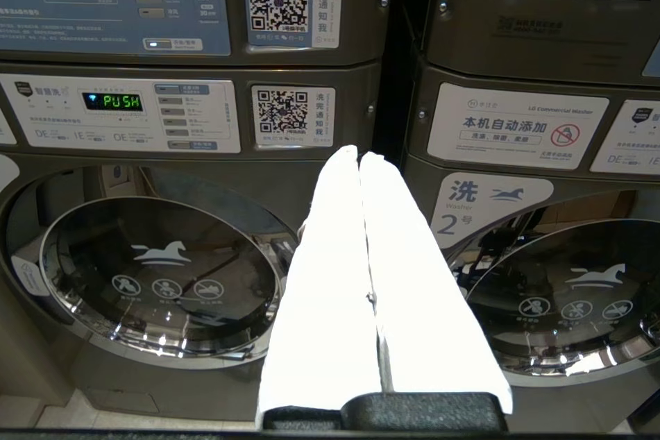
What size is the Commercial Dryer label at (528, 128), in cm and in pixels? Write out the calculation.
Physical span ≈ 19.4 cm
Opposite edges: (433, 120), (592, 135)
Span in pixels = √((592 − 433)² + (135 − 120)²) = 160 px
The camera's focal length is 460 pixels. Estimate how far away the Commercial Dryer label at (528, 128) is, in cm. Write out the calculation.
Depth = focal length × physical span ÷ span in pixels = 460 × 19.4 ÷ 160 = 55.8 cm
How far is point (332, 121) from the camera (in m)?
0.579
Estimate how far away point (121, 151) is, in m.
0.604
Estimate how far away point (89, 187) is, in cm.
66.8
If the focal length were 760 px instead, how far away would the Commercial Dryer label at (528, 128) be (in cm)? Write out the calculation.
Depth = focal length × physical span ÷ span in pixels = 760 × 19.4 ÷ 160 = 92.1 cm
